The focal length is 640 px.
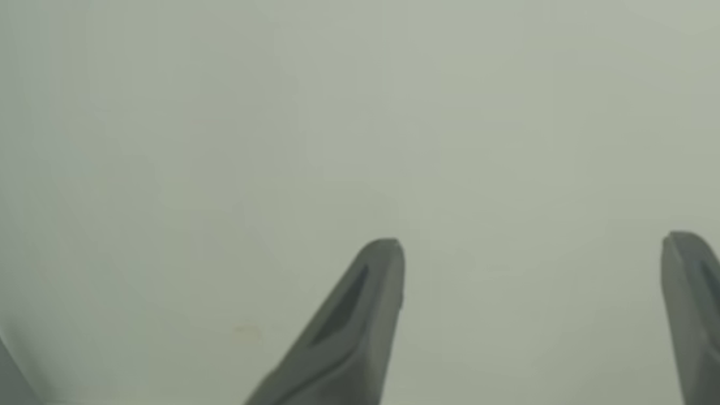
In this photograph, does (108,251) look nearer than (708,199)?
No

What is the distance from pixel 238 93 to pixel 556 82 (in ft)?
1.018

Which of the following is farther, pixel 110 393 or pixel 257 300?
pixel 110 393

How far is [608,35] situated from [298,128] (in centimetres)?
31.1

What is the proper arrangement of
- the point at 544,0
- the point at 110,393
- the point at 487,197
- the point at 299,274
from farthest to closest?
the point at 110,393 → the point at 299,274 → the point at 487,197 → the point at 544,0

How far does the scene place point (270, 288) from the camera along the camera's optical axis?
2.534 feet

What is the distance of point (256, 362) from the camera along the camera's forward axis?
84.4 cm

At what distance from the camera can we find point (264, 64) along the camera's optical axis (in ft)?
2.070

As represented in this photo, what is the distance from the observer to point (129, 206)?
31.21 inches

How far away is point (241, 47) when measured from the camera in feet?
2.069

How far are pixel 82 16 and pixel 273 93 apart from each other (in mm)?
205

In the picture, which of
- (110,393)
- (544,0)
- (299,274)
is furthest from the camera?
(110,393)

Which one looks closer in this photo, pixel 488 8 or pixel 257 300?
pixel 488 8

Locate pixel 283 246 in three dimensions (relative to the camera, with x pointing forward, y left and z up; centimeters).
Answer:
(73.3, 7.8, -4.6)

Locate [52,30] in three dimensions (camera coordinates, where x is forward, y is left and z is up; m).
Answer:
(0.712, 0.301, 0.174)

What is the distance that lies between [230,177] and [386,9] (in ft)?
0.859

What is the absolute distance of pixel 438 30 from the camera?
0.539 m

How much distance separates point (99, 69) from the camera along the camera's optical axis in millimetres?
713

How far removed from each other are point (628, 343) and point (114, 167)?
57.4 centimetres

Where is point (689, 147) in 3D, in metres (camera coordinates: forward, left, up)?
(0.493, -0.271, 0.043)

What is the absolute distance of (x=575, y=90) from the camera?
512 millimetres

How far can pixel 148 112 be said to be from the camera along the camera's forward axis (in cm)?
71.6

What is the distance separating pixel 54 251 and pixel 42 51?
263 mm
